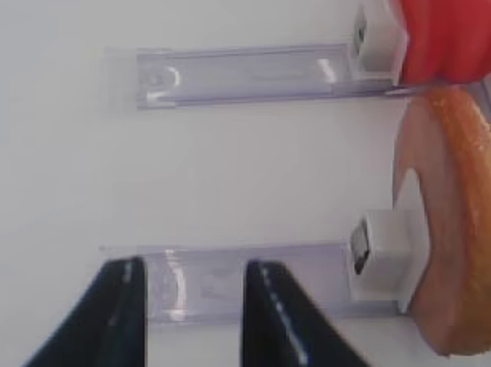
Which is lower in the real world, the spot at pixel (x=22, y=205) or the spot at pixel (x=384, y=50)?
spot at pixel (x=22, y=205)
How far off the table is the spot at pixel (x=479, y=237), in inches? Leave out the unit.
3.6
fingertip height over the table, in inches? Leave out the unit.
7.8
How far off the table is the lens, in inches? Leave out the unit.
12.4
